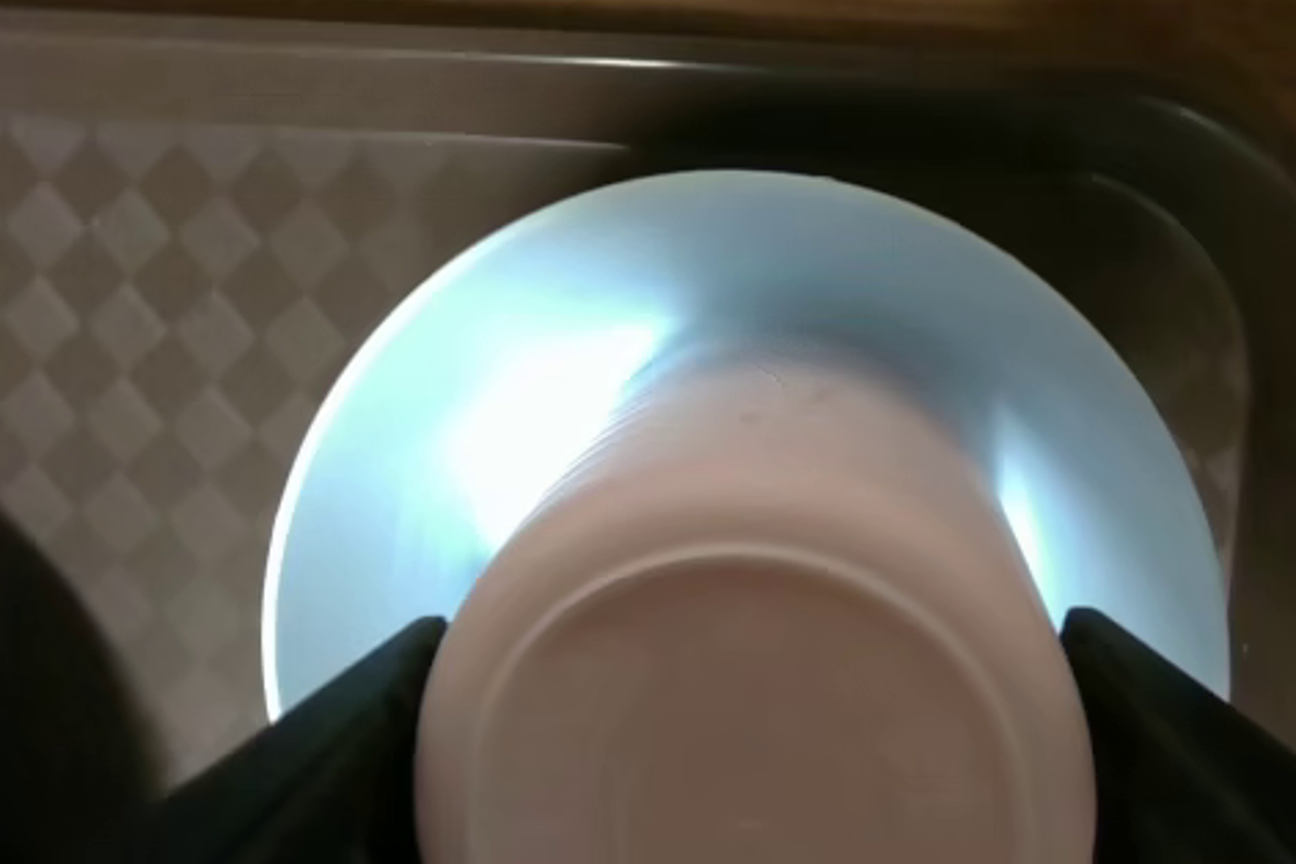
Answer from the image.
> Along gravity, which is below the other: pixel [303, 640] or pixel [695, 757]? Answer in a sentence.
Of pixel [303, 640] and pixel [695, 757], pixel [303, 640] is lower.
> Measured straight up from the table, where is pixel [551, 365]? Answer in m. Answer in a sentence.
Measured up from the table, pixel [551, 365] is at 0.041 m.
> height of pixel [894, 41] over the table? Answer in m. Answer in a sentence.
Pixel [894, 41] is 0.000 m above the table.
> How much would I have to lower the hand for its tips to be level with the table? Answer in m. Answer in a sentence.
To bring its tips level with the table, the hand must descend 0.064 m.
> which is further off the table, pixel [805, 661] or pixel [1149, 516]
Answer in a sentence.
Of pixel [805, 661] and pixel [1149, 516], pixel [805, 661] is higher.
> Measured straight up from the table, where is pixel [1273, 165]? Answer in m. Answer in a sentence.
Relative to the table, the height of pixel [1273, 165] is 0.000 m.
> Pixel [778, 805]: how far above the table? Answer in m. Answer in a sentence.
Measured up from the table, pixel [778, 805] is at 0.090 m.
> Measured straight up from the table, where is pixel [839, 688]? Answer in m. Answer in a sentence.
Measured up from the table, pixel [839, 688] is at 0.090 m.
